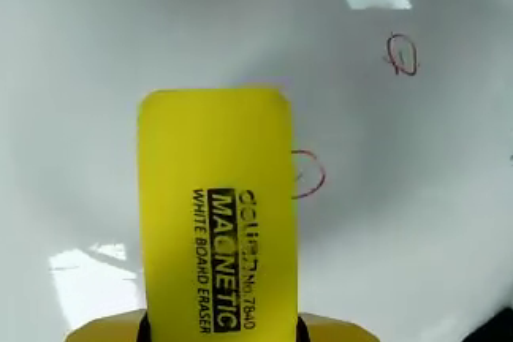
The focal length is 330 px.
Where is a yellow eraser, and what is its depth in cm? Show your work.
Pixel: (212, 148)
Endpoints: (143, 252), (295, 246)
Span in the image = sqrt((295 - 143)^2 + (252 - 246)^2) = 152 px
Actual span ≈ 4.3 cm
Distance from the camera = focal length * actual span / span in the image = 330 * 4.3 / 152 = 9.3 cm
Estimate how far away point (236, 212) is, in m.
0.093
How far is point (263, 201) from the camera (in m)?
0.094
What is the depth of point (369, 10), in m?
0.210
